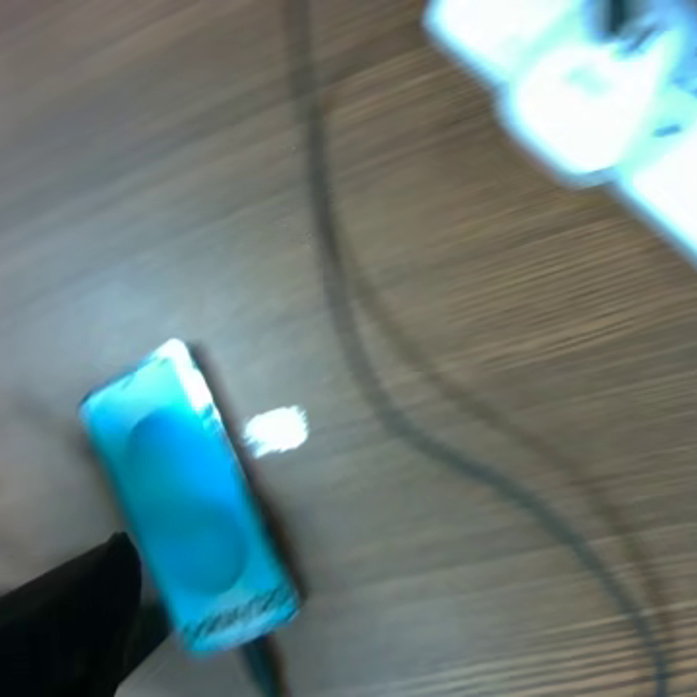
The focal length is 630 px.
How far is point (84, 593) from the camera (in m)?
0.08
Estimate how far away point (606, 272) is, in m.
0.27
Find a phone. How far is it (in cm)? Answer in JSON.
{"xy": [151, 419], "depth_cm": 31.3}
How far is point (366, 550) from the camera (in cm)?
29.8
